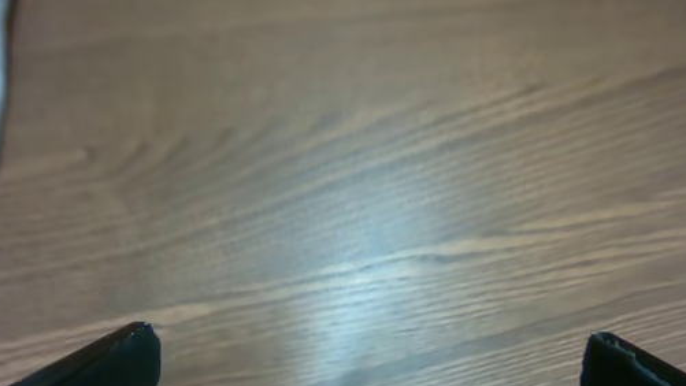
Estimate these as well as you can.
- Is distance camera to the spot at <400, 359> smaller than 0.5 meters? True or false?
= true
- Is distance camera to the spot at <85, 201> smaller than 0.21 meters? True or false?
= false
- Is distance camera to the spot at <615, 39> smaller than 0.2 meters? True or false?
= false
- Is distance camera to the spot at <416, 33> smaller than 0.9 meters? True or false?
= true
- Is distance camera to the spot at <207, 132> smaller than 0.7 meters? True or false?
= true
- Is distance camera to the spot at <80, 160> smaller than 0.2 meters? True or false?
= false
